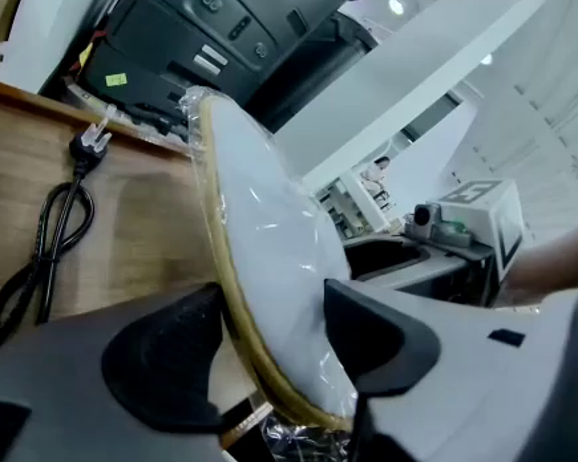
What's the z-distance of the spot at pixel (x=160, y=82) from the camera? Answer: 42.0 centimeters
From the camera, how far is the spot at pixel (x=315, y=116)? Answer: 65.1 centimeters
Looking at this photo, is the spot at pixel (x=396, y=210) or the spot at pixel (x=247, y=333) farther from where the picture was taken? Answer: The spot at pixel (x=396, y=210)
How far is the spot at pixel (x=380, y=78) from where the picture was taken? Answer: 52.6 centimeters
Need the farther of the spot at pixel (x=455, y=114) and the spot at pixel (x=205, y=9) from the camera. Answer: The spot at pixel (x=455, y=114)
